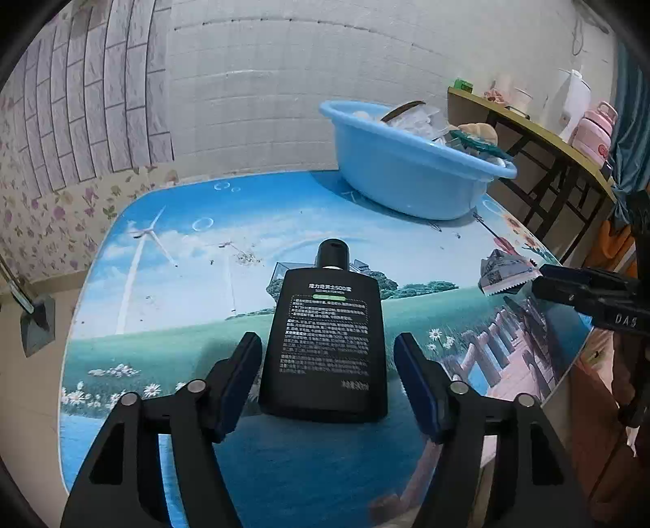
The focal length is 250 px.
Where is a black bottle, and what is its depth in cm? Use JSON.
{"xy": [323, 371], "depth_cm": 10.7}
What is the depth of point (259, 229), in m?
0.216
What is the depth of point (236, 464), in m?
0.088
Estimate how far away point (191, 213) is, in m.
0.226
